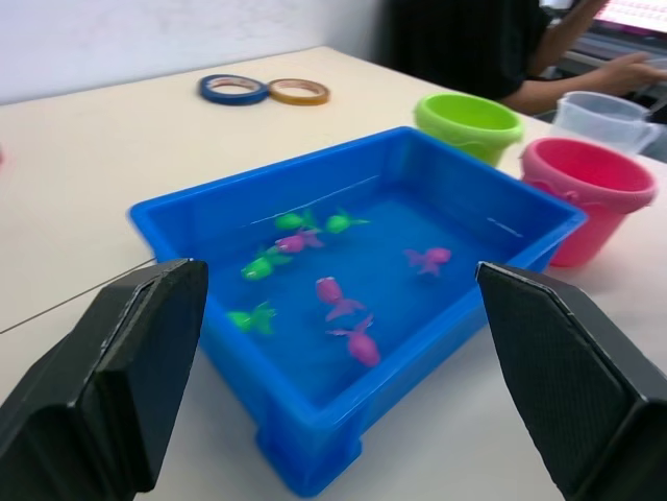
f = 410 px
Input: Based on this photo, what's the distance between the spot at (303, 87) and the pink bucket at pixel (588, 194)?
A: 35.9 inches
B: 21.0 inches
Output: B
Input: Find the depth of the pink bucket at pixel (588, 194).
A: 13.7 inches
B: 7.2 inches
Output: A
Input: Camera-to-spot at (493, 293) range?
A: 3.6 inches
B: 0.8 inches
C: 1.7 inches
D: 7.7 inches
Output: A
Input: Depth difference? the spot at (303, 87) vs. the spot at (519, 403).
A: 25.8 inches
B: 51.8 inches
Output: A
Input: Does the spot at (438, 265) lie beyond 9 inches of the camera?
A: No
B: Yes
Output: B
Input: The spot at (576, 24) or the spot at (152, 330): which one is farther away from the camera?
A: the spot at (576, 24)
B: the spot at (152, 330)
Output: A
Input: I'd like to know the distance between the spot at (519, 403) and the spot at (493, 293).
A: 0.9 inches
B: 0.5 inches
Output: A
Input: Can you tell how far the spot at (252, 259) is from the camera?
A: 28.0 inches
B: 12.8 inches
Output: B
